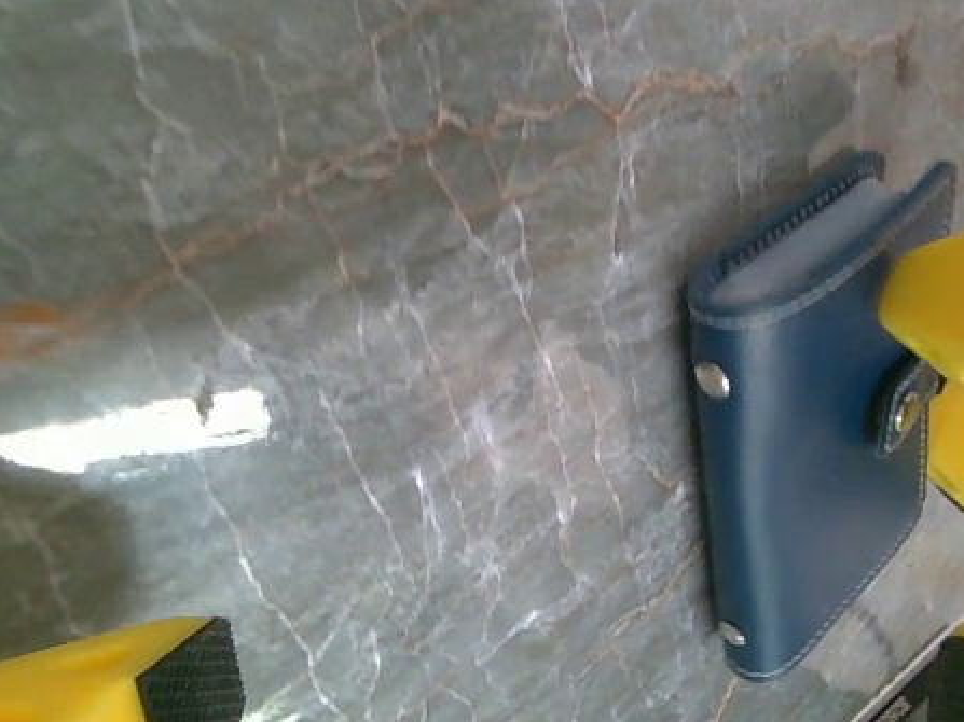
Question: What is the separation between the fingertips and the card holder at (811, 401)? I need it in centimetres.
Answer: 9

